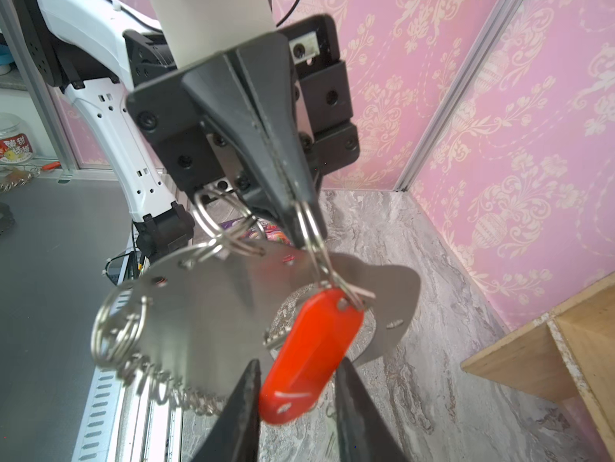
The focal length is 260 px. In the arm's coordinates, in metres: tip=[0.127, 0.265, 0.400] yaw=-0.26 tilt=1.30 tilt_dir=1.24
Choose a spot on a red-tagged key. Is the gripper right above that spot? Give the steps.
Red-tagged key: at (286, 404)
Where the gripper would land: (295, 372)
Offset right in the image ≈ -0.005 m
Offset up in the image ≈ -0.012 m
Image right, in the arm's axes = (cos(yaw), sin(yaw)) = (cos(-0.26), sin(-0.26)) = (0.966, -0.257)
Image up, in the arm's axes = (-sin(yaw), cos(yaw)) = (0.257, 0.966)
Move = offset right × image right + offset up × image up = -0.005 × (0.966, -0.257) + (-0.012) × (0.257, 0.966) = (-0.008, -0.010) m
New position = tip + move = (0.127, 0.265) + (-0.008, -0.010) = (0.119, 0.255) m
Distance to move = √((-0.008)² + (-0.010)²) = 0.013 m
Lined up (within 0.02 m)? 0.013 < 0.02, so yes
